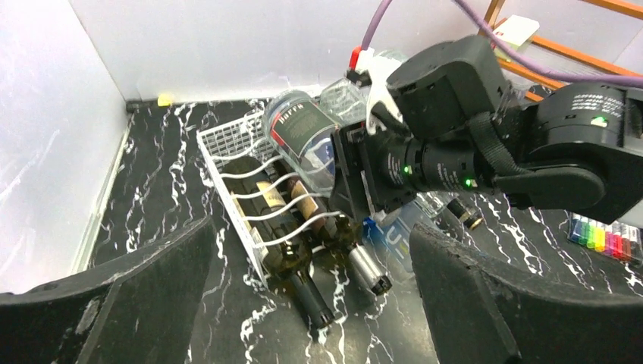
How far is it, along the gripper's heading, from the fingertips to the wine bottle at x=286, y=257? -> It's 130 mm.
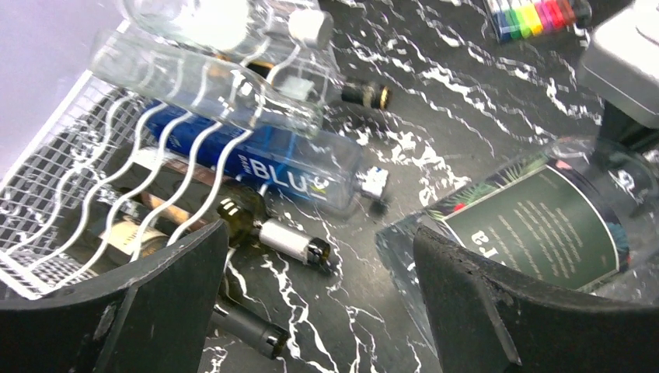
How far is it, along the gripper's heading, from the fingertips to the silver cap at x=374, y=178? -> It's 146 mm.
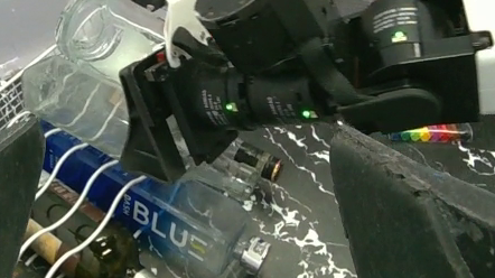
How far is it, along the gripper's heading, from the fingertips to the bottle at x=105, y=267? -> It's 74 mm.
